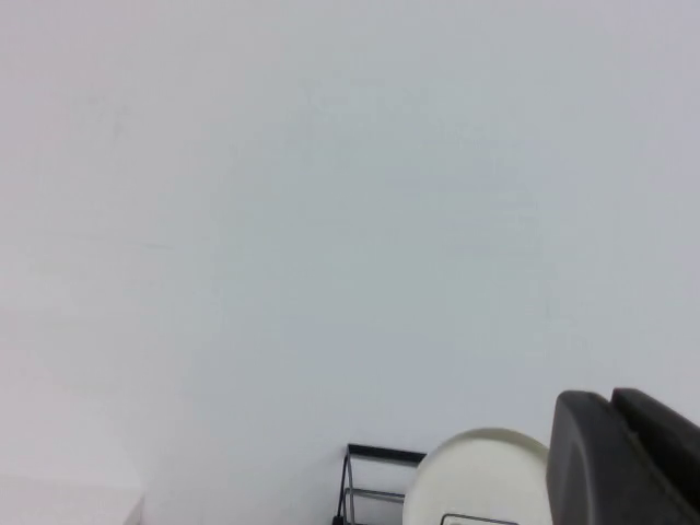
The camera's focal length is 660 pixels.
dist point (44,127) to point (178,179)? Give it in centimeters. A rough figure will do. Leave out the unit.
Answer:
14
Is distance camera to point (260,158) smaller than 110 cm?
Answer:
yes
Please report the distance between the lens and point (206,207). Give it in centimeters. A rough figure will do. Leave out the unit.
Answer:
69
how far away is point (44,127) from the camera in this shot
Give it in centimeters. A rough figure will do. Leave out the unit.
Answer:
67
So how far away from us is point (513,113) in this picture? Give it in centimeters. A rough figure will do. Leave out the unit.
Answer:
66
